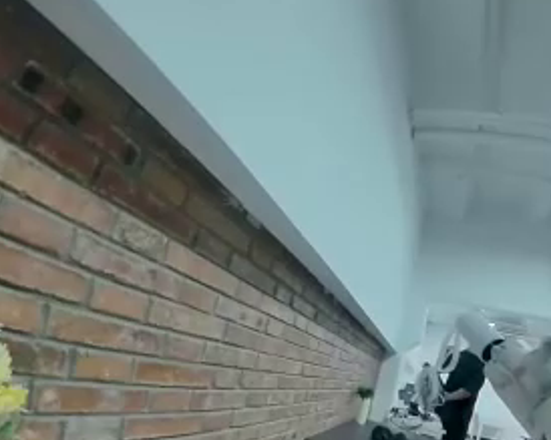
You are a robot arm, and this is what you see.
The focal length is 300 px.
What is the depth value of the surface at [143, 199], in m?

0.538 m

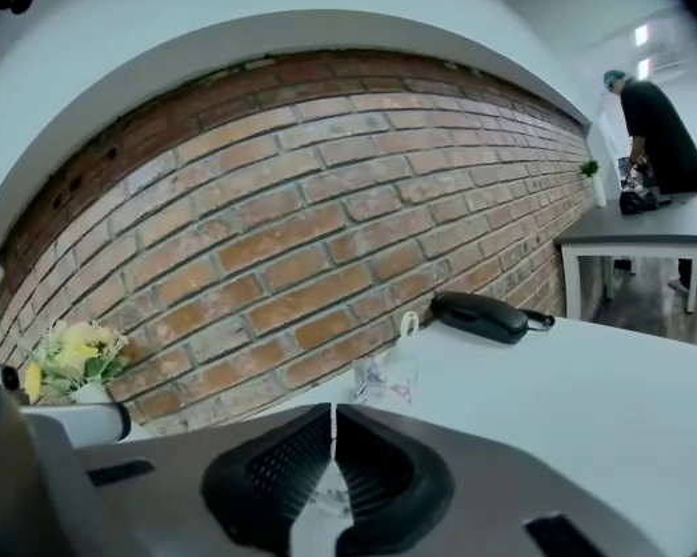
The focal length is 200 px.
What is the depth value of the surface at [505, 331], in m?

0.241 m

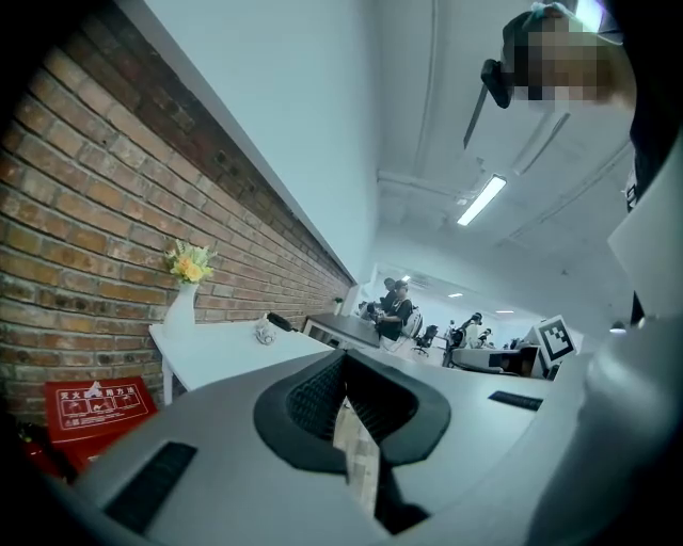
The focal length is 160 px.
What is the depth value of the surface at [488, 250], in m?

3.028 m

